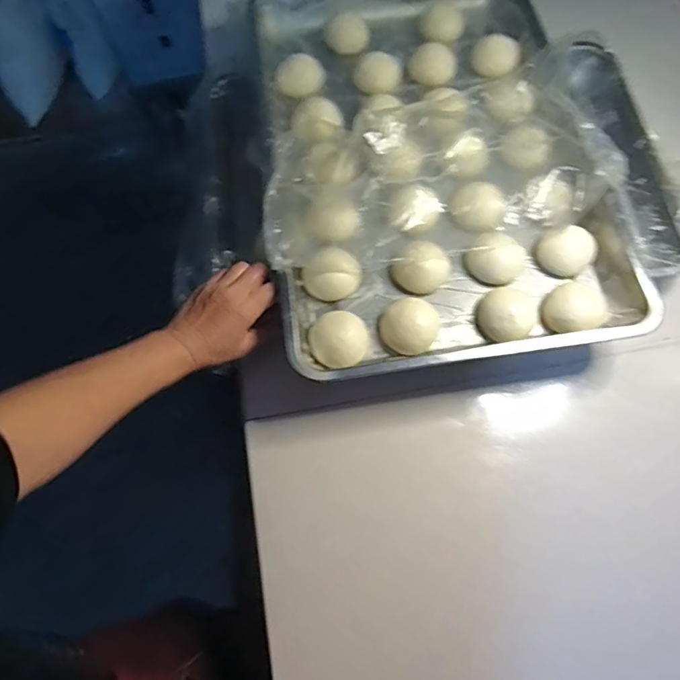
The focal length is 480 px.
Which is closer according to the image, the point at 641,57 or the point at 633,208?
the point at 633,208

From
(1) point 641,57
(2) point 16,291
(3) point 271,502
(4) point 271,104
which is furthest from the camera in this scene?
(2) point 16,291

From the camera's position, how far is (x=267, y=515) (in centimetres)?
52.2

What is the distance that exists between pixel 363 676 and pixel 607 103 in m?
0.79

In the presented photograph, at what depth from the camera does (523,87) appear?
619 mm

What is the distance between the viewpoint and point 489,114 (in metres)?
0.63

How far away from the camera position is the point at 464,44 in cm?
71.6

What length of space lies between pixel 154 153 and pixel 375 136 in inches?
59.27

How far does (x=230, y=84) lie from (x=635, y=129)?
569mm

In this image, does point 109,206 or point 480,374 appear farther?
point 109,206

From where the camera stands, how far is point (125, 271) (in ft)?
6.19

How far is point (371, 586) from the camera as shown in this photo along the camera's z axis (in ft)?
1.69

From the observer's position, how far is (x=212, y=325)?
1.643 ft

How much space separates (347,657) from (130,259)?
5.666ft

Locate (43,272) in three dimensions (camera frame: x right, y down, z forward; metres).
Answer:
(-1.117, -0.254, 1.819)

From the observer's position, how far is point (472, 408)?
1.832 feet

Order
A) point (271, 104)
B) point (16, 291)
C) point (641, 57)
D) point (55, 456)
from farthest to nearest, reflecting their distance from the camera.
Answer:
1. point (16, 291)
2. point (641, 57)
3. point (271, 104)
4. point (55, 456)

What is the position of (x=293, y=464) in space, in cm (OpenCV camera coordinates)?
(-5.2, 14.0, 54.3)

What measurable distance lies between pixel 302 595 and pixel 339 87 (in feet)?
2.14

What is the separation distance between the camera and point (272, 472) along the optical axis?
1.759ft

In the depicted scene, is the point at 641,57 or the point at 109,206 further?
the point at 109,206

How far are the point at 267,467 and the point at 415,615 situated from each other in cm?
22.1

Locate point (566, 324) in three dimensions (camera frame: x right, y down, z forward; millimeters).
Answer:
(249, -17, 530)
